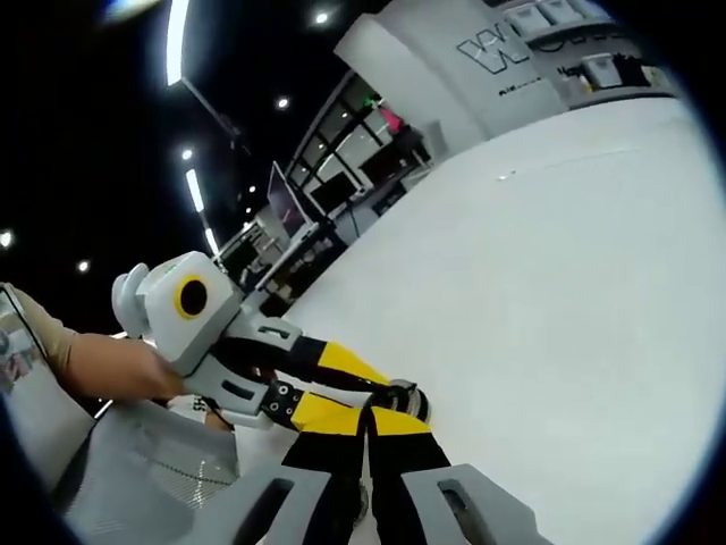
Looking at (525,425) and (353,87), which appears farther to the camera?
(353,87)

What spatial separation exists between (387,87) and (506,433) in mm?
2468

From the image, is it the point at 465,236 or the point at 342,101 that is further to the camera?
the point at 342,101

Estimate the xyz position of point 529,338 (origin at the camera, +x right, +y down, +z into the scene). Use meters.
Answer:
(0.101, 0.031, 0.121)

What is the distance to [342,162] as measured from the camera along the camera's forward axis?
3.54 metres

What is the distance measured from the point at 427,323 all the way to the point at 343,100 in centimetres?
371.2

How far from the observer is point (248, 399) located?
0.416 ft

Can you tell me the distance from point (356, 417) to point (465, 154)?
98.0 cm

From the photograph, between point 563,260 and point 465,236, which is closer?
point 563,260

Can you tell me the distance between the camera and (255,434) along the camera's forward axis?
0.23 metres

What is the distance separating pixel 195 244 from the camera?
345.5 cm

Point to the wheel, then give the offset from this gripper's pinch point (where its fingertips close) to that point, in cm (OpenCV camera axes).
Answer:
(407,397), offset (2.1, 0.2, 0.4)

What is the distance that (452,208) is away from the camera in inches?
15.69

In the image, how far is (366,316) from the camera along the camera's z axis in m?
0.29

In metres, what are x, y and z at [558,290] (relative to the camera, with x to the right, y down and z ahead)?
(0.133, 0.001, 0.127)

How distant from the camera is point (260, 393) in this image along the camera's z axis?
125 millimetres

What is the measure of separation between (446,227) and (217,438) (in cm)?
46.4

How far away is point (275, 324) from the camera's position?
6.75 inches
